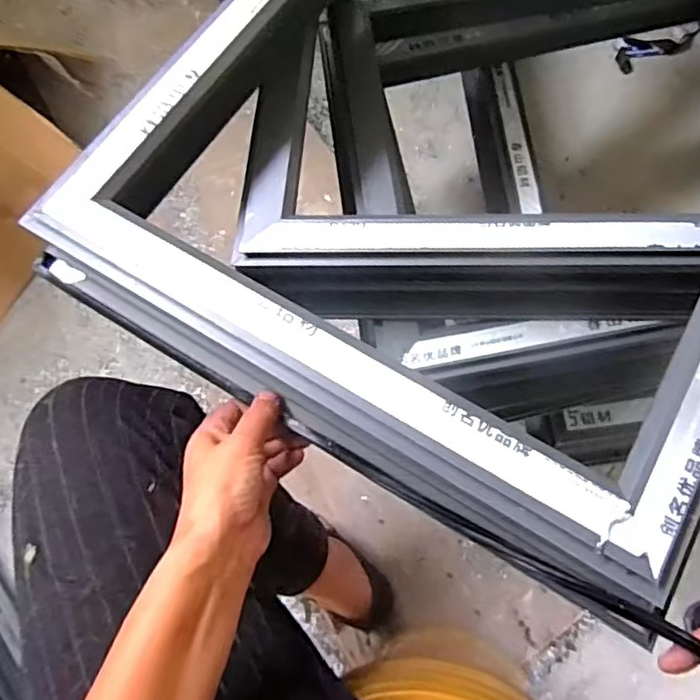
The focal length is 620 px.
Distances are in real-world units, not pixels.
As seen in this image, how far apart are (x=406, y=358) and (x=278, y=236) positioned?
0.155 meters

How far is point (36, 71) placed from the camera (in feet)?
3.975

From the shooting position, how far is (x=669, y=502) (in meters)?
0.343

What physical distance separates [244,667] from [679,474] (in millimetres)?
314

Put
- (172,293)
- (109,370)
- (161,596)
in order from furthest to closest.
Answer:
(109,370), (172,293), (161,596)

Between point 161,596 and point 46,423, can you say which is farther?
point 46,423

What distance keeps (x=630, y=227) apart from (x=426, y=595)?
23.28 inches

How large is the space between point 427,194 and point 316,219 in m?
0.598

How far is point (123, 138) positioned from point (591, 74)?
0.908m

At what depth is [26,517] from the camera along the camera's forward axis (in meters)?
0.487

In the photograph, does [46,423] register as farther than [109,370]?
No

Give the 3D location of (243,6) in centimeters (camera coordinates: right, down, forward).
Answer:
(-8.5, -29.4, 51.0)

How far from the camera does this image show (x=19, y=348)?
3.534ft

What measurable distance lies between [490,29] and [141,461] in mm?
647

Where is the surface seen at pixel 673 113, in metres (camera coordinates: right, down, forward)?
(0.585, -0.428, 0.992)

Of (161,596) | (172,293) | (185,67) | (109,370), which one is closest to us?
(161,596)

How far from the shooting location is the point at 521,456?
367 millimetres

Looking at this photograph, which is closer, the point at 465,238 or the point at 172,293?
the point at 172,293

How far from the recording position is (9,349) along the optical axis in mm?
1082

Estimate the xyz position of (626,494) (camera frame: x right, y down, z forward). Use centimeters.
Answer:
(16.4, 8.3, 35.0)

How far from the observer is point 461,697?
19.95 inches

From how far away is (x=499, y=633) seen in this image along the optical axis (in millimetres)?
823

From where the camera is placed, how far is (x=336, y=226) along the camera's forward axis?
52.2 centimetres
